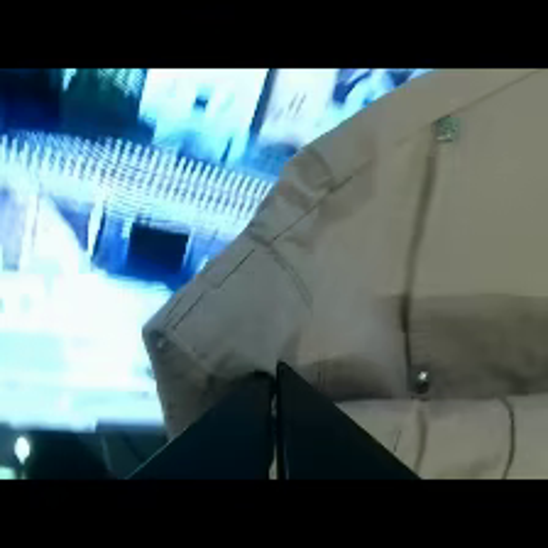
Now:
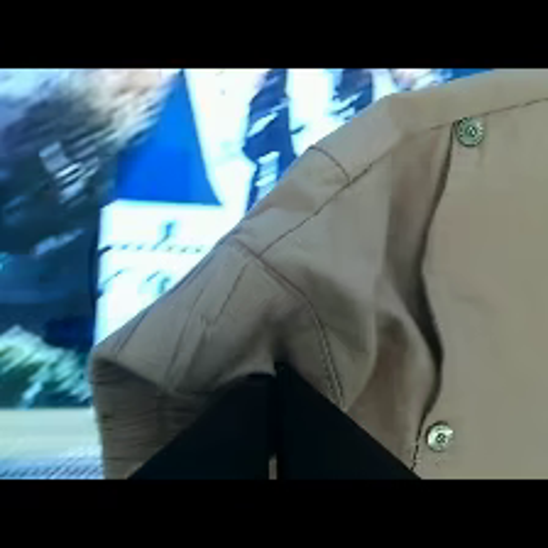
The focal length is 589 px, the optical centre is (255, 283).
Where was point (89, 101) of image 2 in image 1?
out of view
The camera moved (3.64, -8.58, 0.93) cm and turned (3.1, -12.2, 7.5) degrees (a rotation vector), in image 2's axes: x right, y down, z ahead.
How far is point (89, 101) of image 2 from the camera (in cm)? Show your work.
In image 1: out of view, so can't triangulate
Estimated depth ≈ 17.6 cm
